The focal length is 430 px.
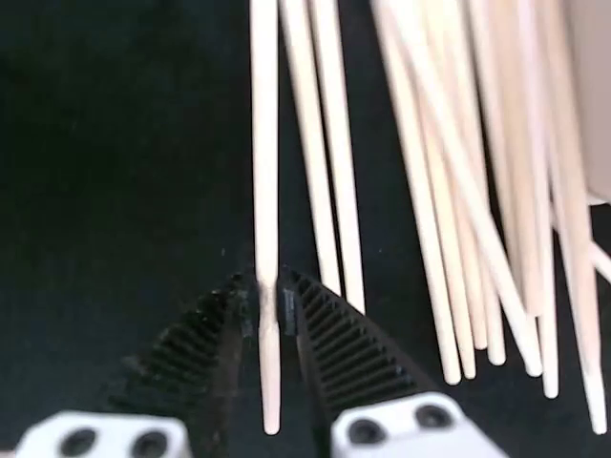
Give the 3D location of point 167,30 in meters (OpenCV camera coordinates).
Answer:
(-0.035, -0.051, 0.116)

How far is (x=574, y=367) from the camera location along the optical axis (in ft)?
0.541

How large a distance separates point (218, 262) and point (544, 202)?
0.103 metres

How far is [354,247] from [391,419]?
6.5 centimetres

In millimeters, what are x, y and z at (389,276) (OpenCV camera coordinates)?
(30, 18, 146)

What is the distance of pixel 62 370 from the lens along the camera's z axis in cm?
15.0

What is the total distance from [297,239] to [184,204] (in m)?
0.037

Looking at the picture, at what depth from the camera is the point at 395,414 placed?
7.8 cm

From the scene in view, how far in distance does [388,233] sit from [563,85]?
0.063m

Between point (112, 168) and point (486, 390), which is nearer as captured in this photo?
point (112, 168)

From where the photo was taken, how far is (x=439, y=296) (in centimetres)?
14.5

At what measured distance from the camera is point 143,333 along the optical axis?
0.147 m

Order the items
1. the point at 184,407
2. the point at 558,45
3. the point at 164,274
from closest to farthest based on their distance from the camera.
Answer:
the point at 184,407, the point at 558,45, the point at 164,274

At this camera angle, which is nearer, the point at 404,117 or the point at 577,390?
the point at 404,117

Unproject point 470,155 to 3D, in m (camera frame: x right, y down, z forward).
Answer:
(0.050, -0.020, 0.128)

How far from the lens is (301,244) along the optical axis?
13.9 centimetres

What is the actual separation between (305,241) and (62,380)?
9.8 centimetres

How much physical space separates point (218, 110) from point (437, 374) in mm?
122

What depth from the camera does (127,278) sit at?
0.139 meters

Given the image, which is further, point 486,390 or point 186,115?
point 486,390

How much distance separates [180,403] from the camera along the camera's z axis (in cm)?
8.4

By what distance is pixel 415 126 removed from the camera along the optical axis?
0.123 m

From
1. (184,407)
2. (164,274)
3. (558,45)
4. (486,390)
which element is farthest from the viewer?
(486,390)
